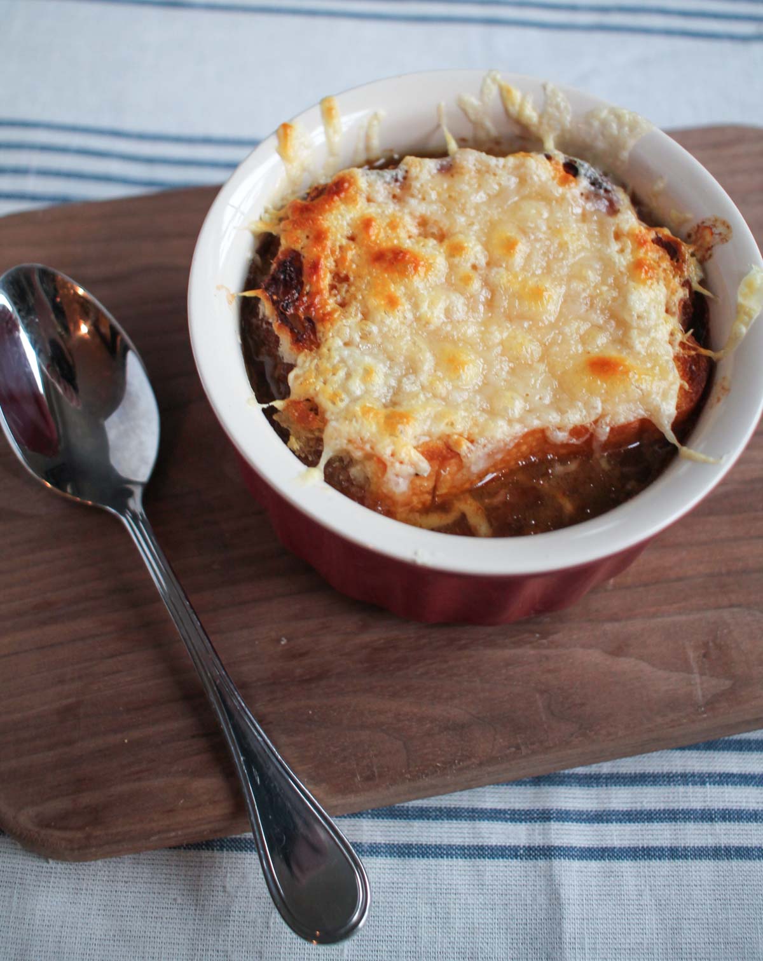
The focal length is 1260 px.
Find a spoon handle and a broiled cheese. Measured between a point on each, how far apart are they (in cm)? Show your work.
Spoon handle: pixel (269, 785), depth ~ 30.7 cm
Broiled cheese: pixel (479, 311), depth ~ 31.4 cm
Offset across the image ~ 12.8 cm
Depth offset = 31.4 - 30.7 = 0.7 cm
Distance = sqrt(offset across the image**2 + depth offset**2) = sqrt(12.8**2 + 0.7**2) = 12.8 cm
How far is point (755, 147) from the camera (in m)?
0.413
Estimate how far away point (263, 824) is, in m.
0.304
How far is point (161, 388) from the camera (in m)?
0.369
